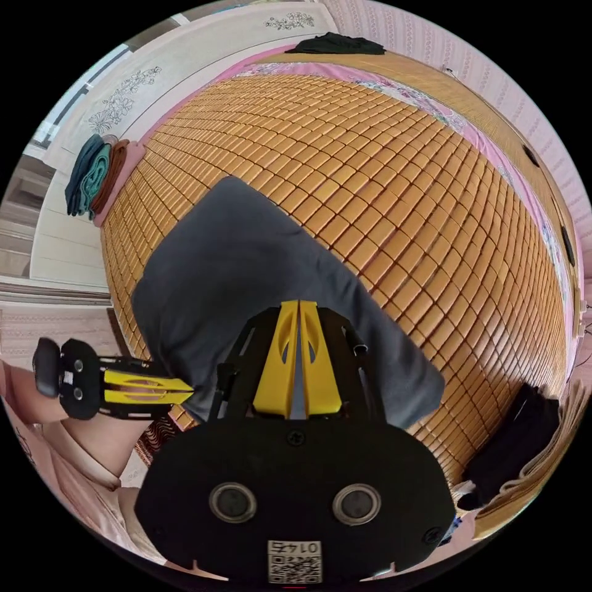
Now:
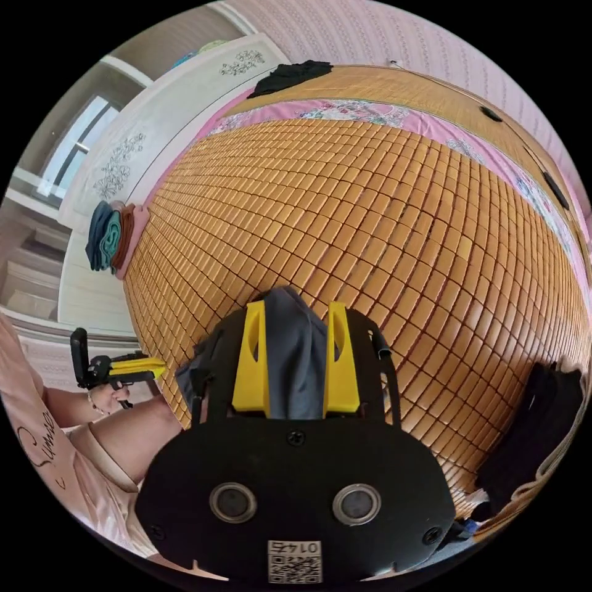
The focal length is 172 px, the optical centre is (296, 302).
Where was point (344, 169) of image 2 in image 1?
[413, 151]
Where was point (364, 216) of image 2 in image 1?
[433, 208]
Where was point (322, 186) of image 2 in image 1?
[390, 160]
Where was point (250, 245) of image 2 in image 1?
[293, 199]
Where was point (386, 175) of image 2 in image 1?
[452, 176]
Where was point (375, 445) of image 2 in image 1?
on the gripper
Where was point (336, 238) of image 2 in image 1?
[405, 223]
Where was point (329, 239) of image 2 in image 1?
[398, 221]
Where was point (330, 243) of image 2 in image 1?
[399, 226]
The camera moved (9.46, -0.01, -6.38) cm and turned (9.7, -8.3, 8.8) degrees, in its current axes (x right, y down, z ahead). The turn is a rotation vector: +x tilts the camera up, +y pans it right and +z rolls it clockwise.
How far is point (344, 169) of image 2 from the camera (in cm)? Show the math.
In image 1: (413, 151)
Lens distortion: too large to triangulate
Depth ≈ 26.0 cm
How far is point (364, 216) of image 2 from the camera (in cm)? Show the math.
In image 1: (433, 208)
Lens distortion: too large to triangulate
Depth ≈ 23.7 cm
